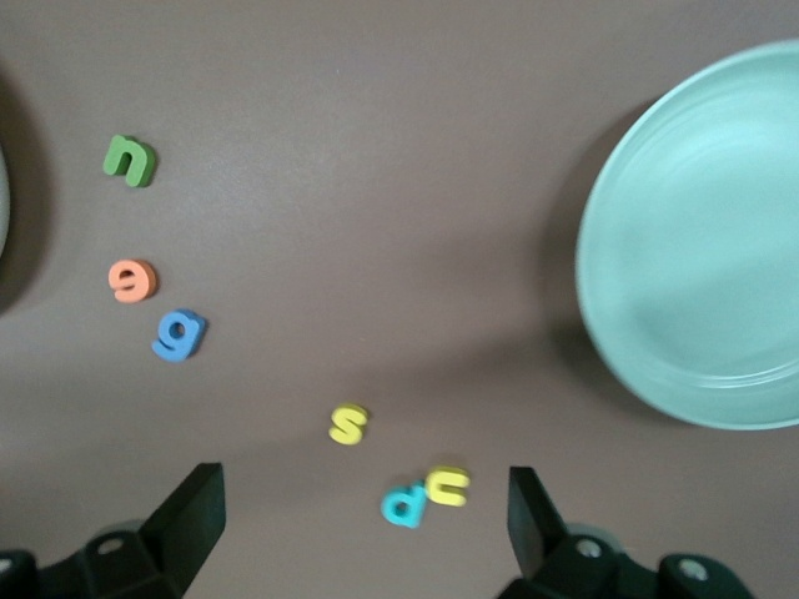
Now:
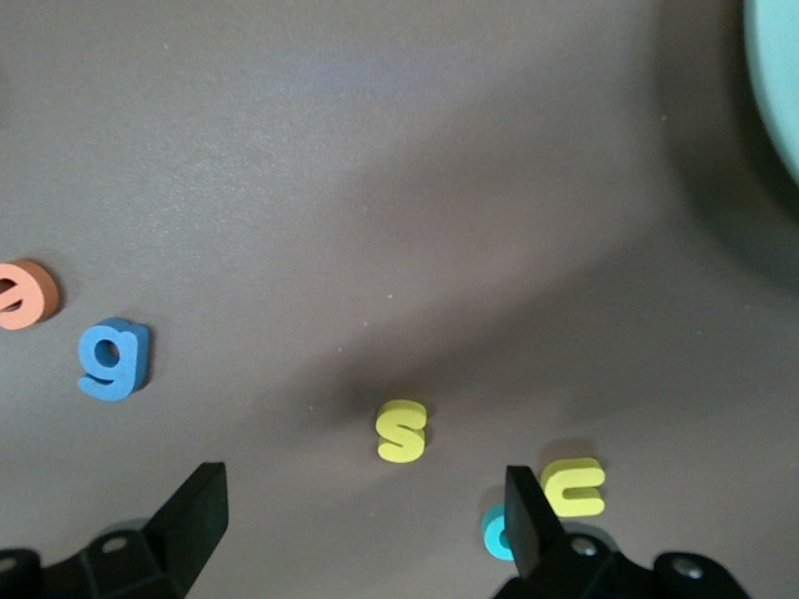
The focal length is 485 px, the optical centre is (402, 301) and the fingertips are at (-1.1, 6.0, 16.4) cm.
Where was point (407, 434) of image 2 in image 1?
[351, 426]
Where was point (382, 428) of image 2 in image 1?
[336, 418]
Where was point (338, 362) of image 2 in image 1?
[319, 371]
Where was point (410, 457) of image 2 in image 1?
[349, 441]
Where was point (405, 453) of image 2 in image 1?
[347, 438]
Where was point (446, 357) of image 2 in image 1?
[387, 384]
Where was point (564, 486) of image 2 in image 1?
[442, 482]
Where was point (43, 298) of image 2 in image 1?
[148, 287]
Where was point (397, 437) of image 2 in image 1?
[344, 426]
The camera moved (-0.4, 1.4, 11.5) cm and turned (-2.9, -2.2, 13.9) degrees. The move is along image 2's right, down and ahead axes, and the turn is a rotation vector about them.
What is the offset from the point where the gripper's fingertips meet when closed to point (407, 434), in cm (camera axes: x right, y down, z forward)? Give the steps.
Same point in image 1: (351, 426)
Lens distortion: small
Without the rotation = (351, 426) rotated by (2.9, 2.2, -13.9) degrees = (398, 406)
Shift in y = 406 - 434 = -28 px
Pixels from centre = 406 - 301 = 105 px
Depth = (focal length * move down - pixels from centre * move ahead) / shift = (485 * 1.4 - 105 * 11.5) / (-28) = (679 - 1207.5) / (-28) = -528.5 / (-28) = 18.9 cm
Right of the camera = (x - centre x) * depth / focal length = (407 - 402) * 18.9 / 485 = 0.2 cm
Down from the camera = (y - centre y) * depth / focal length = (434 - 301) * 18.9 / 485 = 5.2 cm
Offset = (right, down, depth) - fingertips = (0.2, 5.2, 18.9) - (-1.1, 6.0, 16.4) = (1.3, -0.8, 2.5) cm
Is that point where the fingertips would close? no
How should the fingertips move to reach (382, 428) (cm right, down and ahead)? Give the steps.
Same point in image 1: (336, 418)
Lens distortion: small
Without the rotation = (336, 418) rotated by (2.9, 2.2, -13.9) degrees = (382, 402)
Shift in y = 402 - 428 = -26 px
Pixels from centre = 402 - 301 = 101 px
Depth = (focal length * move down - pixels from centre * move ahead) / shift = (485 * 1.4 - 101 * 11.5) / (-26) = (679 - 1161.5) / (-26) = -482.5 / (-26) = 18.6 cm
Right of the camera = (x - centre x) * depth / focal length = (382 - 402) * 18.6 / 485 = -0.8 cm
Down from the camera = (y - centre y) * depth / focal length = (428 - 301) * 18.6 / 485 = 4.9 cm
Offset = (right, down, depth) - fingertips = (-0.8, 4.9, 18.6) - (-1.1, 6.0, 16.4) = (0.3, -1.1, 2.2) cm
Is that point where the fingertips would close? no
